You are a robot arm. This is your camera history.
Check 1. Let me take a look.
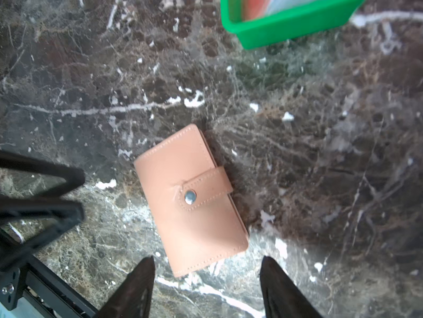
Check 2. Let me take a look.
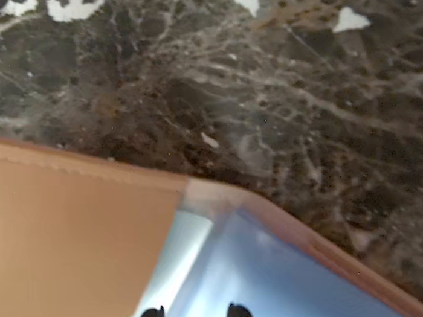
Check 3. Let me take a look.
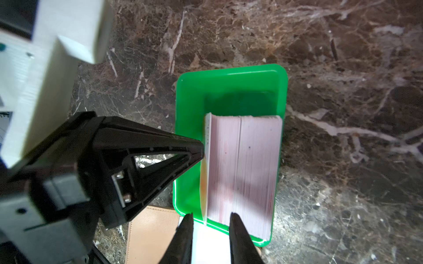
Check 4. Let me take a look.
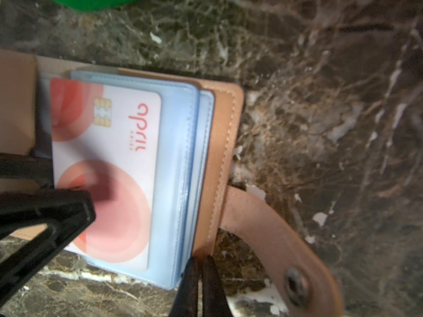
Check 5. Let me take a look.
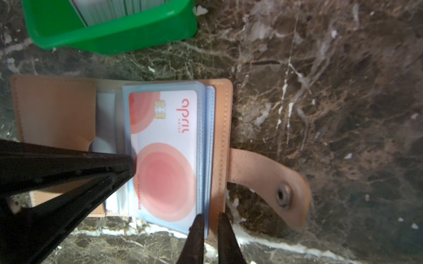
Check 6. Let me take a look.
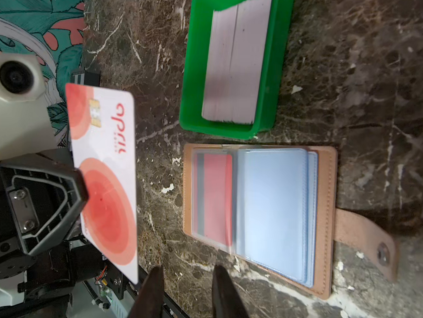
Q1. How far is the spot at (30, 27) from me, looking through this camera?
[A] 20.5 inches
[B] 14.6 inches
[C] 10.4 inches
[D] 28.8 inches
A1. A

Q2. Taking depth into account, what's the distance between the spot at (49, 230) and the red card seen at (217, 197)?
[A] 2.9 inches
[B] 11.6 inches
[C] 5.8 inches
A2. C

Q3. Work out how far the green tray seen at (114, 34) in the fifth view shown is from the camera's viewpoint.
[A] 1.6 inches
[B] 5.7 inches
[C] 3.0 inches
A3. C

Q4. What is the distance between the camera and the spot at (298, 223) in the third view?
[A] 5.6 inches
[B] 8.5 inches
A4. A

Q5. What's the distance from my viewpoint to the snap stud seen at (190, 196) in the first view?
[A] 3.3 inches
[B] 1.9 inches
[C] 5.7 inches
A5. C

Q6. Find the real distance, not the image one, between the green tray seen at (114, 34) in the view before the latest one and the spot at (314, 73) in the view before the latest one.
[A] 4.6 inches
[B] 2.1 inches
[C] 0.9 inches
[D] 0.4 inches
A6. A

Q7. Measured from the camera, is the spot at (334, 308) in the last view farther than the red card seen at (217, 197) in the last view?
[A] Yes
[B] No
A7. B

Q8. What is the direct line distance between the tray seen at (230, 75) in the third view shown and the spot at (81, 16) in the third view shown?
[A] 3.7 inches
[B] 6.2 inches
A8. A

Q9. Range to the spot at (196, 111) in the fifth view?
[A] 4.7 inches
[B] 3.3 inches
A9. B

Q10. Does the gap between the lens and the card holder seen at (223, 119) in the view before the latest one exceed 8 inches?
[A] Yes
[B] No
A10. B

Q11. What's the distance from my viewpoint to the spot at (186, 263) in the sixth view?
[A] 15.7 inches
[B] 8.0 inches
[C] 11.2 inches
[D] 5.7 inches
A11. C

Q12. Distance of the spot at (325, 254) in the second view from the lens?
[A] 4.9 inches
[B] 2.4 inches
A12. A

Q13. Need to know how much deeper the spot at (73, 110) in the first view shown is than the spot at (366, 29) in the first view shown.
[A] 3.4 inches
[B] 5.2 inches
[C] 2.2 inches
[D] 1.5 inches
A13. A

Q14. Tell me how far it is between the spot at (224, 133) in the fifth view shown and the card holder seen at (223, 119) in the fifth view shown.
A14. 0.3 inches

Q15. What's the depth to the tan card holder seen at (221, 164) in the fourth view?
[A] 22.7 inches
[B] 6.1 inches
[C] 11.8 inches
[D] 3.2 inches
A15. D

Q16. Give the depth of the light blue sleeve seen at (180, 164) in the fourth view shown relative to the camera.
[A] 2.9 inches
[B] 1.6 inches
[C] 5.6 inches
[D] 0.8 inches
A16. A

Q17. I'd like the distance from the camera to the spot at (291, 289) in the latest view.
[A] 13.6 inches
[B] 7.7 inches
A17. B

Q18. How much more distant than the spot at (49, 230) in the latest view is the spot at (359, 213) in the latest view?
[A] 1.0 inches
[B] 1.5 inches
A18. B

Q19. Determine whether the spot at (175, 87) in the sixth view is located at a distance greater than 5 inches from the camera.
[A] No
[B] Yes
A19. B

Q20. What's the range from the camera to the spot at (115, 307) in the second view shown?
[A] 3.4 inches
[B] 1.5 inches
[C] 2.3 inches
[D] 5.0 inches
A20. D

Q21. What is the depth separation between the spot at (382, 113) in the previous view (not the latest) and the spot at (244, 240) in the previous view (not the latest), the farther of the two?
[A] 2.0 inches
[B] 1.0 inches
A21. B

